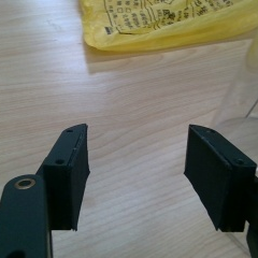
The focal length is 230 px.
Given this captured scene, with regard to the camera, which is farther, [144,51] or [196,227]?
[144,51]

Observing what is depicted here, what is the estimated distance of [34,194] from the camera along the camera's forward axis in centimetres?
6.2

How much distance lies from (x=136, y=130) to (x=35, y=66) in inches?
5.14

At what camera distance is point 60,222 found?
0.075 meters

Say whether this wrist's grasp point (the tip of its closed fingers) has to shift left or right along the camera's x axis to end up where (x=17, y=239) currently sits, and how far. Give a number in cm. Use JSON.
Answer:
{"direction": "left", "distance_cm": 2.8}

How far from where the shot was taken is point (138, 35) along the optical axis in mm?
278

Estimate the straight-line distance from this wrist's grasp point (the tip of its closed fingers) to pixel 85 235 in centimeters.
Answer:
7.8

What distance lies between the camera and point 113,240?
14.8 centimetres

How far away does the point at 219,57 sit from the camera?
298 millimetres

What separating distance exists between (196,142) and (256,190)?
3.1cm

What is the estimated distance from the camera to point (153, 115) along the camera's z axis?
0.221 metres

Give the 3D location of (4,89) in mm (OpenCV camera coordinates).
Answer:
(-119, -38, 215)

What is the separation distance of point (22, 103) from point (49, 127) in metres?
0.039

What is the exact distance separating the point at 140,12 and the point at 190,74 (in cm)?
12.3

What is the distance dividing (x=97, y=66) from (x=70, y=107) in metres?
0.067

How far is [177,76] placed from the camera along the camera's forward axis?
26.1cm

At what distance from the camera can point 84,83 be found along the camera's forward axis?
23.5 cm

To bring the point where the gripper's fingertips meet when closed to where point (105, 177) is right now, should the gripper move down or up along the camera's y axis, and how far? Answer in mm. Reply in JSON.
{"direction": "down", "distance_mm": 30}

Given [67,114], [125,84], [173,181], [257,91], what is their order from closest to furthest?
[173,181], [67,114], [125,84], [257,91]

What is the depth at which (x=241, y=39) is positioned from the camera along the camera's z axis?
336 mm

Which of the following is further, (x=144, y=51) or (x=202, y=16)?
(x=202, y=16)

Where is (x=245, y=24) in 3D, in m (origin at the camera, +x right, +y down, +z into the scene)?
(0.165, -0.149, 0.337)

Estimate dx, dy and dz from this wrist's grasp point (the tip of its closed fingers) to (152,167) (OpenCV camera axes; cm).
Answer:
(1.4, 2.4, 7.3)

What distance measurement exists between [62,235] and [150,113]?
0.423 ft

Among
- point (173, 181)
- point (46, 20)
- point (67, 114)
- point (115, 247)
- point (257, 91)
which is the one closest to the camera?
point (115, 247)

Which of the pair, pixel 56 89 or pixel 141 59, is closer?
pixel 56 89

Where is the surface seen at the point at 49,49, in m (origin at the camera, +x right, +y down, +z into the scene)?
(-0.092, -0.093, 0.265)
